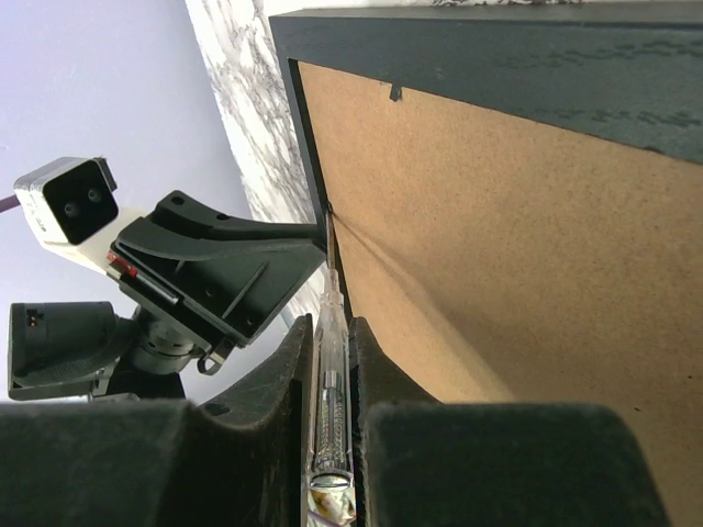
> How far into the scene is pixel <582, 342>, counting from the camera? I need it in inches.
About 3.4 inches
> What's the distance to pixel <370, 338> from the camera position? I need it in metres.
About 0.117 metres
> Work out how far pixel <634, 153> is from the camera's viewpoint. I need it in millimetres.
About 62 millimetres
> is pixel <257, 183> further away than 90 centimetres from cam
No
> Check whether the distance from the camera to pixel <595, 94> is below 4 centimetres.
No
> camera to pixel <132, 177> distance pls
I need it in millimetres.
About 597 millimetres
